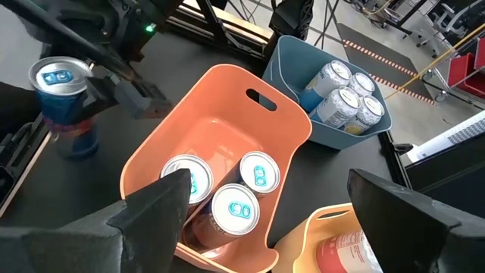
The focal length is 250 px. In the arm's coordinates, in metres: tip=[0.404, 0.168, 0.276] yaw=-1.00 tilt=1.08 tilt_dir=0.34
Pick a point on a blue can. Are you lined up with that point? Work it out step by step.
Blue can: pixel (57, 73)
Where the gripper would land if it went straight down: (190, 256)
Error right in the image ≈ -0.161 m
Error up in the image ≈ 0.150 m
Image right, in the arm's axes = (cos(yaw), sin(yaw)) = (cos(-1.00), sin(-1.00)) = (0.540, -0.841)
Image up, in the arm's axes = (-sin(yaw), cos(yaw)) = (0.841, 0.540)
Move = error right * image right + error up * image up = -0.161 * (0.540, -0.841) + 0.150 * (0.841, 0.540) = (0.039, 0.216) m
Goal = tip + move = (0.404, 0.168) + (0.039, 0.216) = (0.443, 0.384) m
Distance to move = sqrt(0.039^2 + 0.216^2) = 0.219 m
Lined up (within 0.02 m)? 0.219 >= 0.02, so no
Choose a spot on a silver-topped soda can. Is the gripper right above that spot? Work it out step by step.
Silver-topped soda can: pixel (334, 112)
Where the gripper would land if it went straight down: (190, 256)
Error right in the image ≈ 0.247 m
Error up in the image ≈ 0.282 m
Image right, in the arm's axes = (cos(yaw), sin(yaw)) = (cos(-1.00), sin(-1.00)) = (0.540, -0.841)
Image up, in the arm's axes = (-sin(yaw), cos(yaw)) = (0.841, 0.540)
Move = error right * image right + error up * image up = 0.247 * (0.540, -0.841) + 0.282 * (0.841, 0.540) = (0.371, -0.055) m
Goal = tip + move = (0.404, 0.168) + (0.371, -0.055) = (0.775, 0.113) m
Distance to move = sqrt(0.371^2 + (-0.055)^2) = 0.375 m
Lined up (within 0.02 m)? 0.375 >= 0.02, so no
